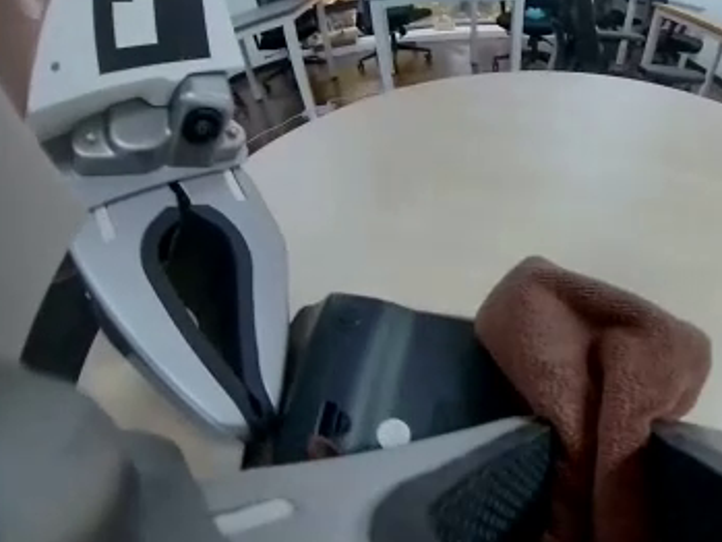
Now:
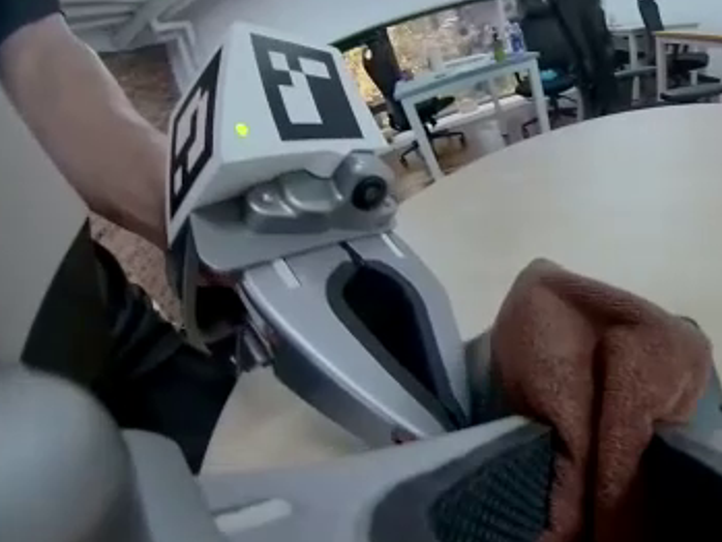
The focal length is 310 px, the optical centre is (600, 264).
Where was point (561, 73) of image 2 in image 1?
[548, 15]
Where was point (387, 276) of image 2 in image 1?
[215, 225]
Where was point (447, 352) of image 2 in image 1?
[265, 324]
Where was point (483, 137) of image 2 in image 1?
[451, 60]
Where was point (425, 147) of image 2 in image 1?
[384, 57]
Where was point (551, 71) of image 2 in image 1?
[539, 10]
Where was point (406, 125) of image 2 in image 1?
[370, 29]
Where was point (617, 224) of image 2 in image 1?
[523, 197]
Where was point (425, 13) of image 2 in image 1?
out of view
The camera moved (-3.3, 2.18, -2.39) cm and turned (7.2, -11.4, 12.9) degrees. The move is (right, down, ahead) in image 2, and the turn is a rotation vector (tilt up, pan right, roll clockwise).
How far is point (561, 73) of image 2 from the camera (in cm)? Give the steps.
Match in image 1: (548, 15)
Lens distortion: too large to triangulate
Depth ≈ 240.1 cm
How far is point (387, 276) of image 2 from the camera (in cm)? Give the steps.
Match in image 1: (215, 225)
Lens distortion: too large to triangulate
Depth ≈ 12.8 cm
